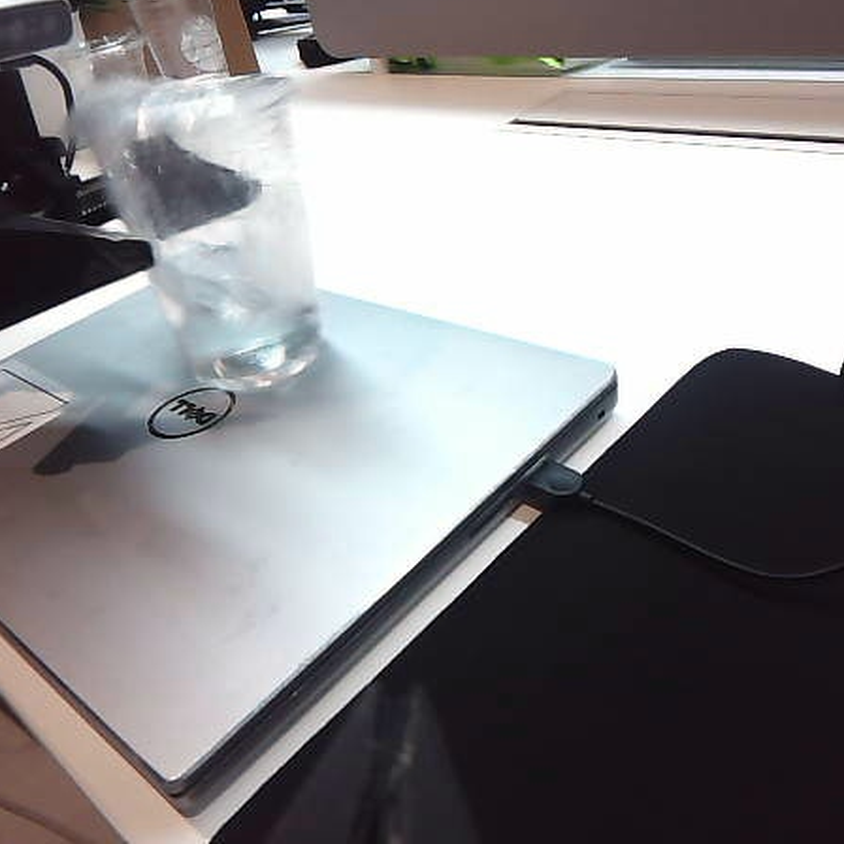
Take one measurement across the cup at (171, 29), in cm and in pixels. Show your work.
True size ≈ 7.6 cm
Endpoints: (144, 35), (214, 21)
Size in pixels = √((214 - 144)² + (35 - 21)²) = 71 px
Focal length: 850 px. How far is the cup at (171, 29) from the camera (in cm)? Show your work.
Distance from the camera = focal length · true size / size in pixels = 850 · 7.6 / 71 = 91.0 cm
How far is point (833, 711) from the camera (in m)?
0.226
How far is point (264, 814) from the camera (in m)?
0.230
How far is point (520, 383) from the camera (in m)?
0.363
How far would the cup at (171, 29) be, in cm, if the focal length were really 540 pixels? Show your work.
Distance from the camera = focal length · true size / size in pixels = 540 · 7.6 / 71 = 57.8 cm
